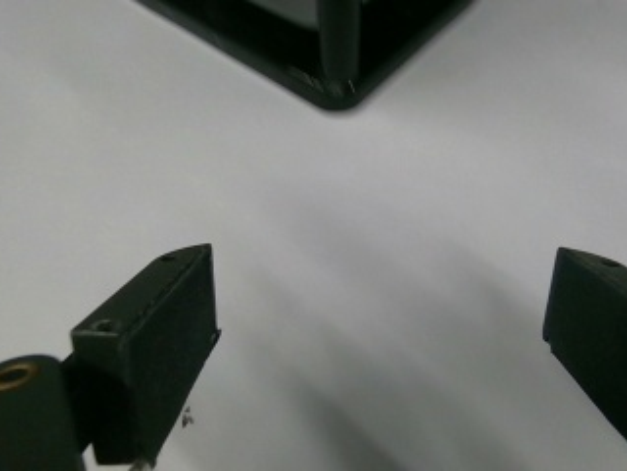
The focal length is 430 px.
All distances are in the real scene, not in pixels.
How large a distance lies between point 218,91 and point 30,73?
98 millimetres

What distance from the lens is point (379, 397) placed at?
5.23 inches

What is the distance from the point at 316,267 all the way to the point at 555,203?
0.10 metres

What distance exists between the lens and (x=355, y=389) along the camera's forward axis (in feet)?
0.44

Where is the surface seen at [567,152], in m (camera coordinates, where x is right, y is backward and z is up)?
(0.107, -0.173, 0.035)

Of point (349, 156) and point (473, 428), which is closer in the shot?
point (473, 428)

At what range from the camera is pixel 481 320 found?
0.14 meters

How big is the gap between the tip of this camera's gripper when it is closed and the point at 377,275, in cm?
4.2

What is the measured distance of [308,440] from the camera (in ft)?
0.42

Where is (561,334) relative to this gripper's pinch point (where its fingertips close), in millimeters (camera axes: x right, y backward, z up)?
(35, 27, -14)

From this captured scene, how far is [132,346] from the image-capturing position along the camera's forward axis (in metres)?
0.06

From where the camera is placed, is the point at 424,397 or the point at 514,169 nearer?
the point at 424,397

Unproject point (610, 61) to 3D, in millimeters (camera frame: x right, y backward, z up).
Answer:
(144, -196, 84)

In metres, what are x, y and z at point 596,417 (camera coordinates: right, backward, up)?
(0.087, -0.125, -0.056)

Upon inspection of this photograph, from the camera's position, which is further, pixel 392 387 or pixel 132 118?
pixel 132 118

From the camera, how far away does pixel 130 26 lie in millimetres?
233

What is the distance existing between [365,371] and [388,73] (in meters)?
0.13

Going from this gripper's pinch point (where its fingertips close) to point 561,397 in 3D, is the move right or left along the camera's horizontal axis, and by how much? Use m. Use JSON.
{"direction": "right", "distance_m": 0.062}

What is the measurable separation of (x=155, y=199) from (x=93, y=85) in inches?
3.19

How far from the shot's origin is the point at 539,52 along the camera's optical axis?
0.20 meters

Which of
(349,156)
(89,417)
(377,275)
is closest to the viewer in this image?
(89,417)

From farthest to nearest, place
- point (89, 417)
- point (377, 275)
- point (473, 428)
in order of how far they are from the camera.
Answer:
point (377, 275), point (473, 428), point (89, 417)

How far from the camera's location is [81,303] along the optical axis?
15.8 cm

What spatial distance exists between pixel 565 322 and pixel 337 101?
13.5cm

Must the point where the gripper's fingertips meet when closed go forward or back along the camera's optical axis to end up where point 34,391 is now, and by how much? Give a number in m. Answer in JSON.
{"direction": "back", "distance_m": 0.057}

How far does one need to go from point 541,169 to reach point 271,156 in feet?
0.37

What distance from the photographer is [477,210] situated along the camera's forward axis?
0.533ft
